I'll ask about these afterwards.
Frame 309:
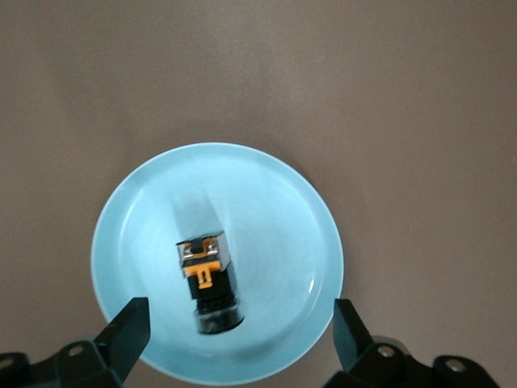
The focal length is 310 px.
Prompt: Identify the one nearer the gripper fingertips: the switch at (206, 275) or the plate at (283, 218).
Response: the switch

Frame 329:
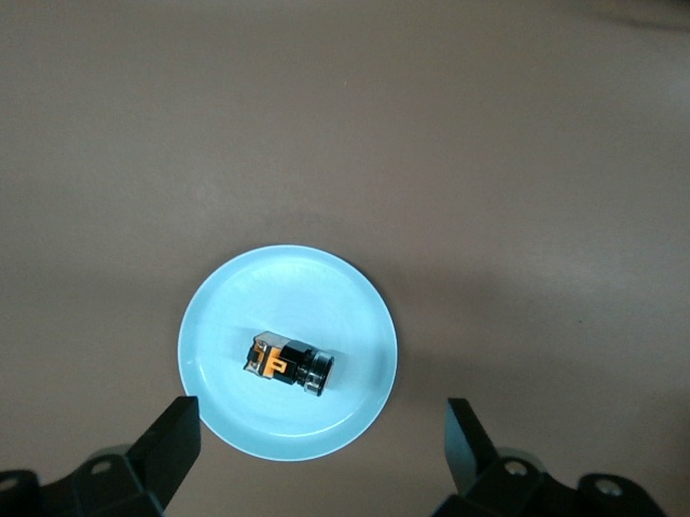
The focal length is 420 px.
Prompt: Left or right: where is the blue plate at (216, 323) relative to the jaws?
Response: left

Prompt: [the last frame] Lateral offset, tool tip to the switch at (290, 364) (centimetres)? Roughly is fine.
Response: 4 centimetres left

